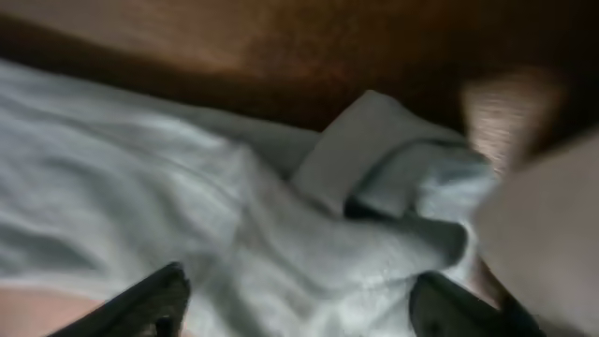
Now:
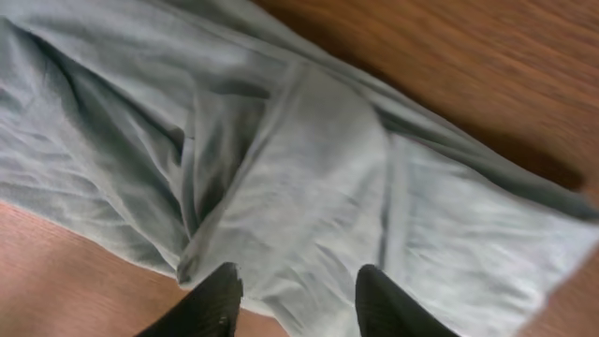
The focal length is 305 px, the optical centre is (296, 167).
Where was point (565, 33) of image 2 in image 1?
out of view
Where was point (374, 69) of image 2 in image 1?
out of view
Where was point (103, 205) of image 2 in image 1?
out of view
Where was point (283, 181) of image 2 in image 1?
out of view
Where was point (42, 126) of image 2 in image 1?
out of view
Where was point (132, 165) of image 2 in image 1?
out of view
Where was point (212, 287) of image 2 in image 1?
on the gripper
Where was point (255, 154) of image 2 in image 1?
out of view
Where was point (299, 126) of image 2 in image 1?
out of view
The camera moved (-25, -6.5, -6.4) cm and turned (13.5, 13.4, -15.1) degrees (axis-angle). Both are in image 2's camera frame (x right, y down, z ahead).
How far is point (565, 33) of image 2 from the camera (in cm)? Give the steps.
Same point in image 1: out of view, so can't triangulate
Depth by eye ≈ 13.0 cm
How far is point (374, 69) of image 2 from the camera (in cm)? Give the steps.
Same point in image 1: out of view, so can't triangulate
Depth by eye ≈ 14.5 cm
